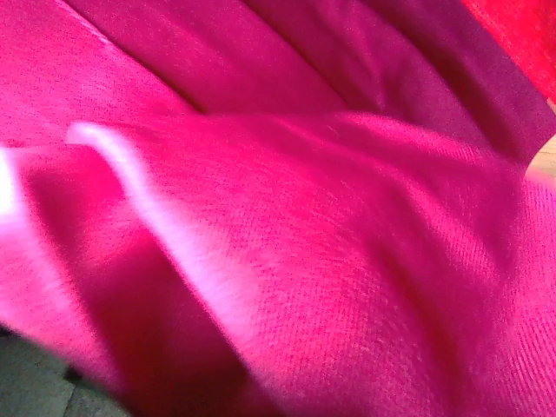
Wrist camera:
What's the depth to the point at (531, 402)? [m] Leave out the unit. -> 0.061
